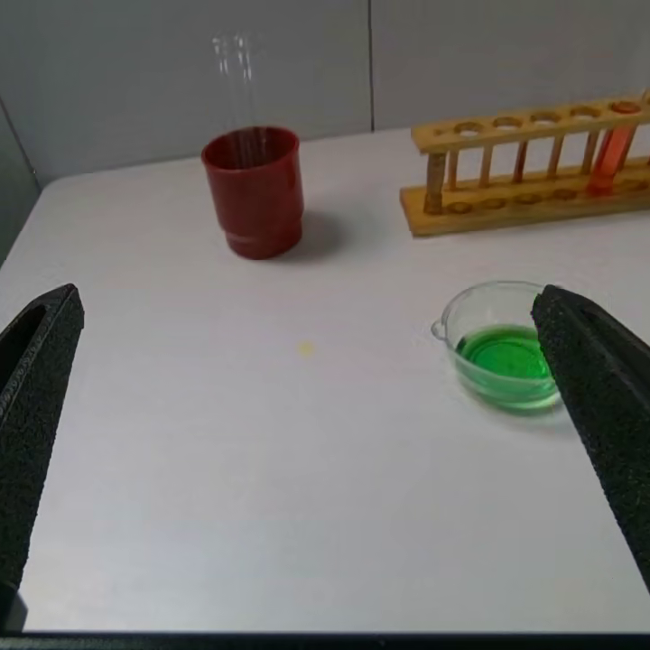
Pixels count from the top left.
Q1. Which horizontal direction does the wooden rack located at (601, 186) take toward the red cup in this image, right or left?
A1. Left.

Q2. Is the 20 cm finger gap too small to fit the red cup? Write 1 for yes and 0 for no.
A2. 0

